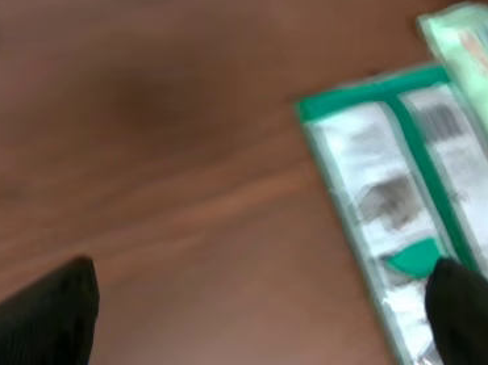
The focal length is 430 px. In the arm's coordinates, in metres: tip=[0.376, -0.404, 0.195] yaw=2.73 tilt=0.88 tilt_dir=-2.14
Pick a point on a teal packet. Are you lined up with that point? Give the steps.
Teal packet: at (475, 43)
Going straight down, the gripper lands at: (196, 301)
Offset right in the picture ≈ 0.216 m
Offset up in the picture ≈ 0.203 m
Picture right, in the arm's axes = (cos(yaw), sin(yaw)) = (cos(2.73), sin(2.73)) = (-0.916, 0.400)
Picture up, in the arm's axes = (-sin(yaw), cos(yaw)) = (-0.400, -0.916)
Move = offset right × picture right + offset up × picture up = 0.216 × (-0.916, 0.400) + 0.203 × (-0.400, -0.916) = (-0.279, -0.100) m
Goal = tip + move = (0.376, -0.404) + (-0.279, -0.100) = (0.097, -0.504) m
Distance to move = √((-0.279)² + (-0.100)²) = 0.296 m
Lined up (within 0.02 m)? 0.296 ≥ 0.02, so no
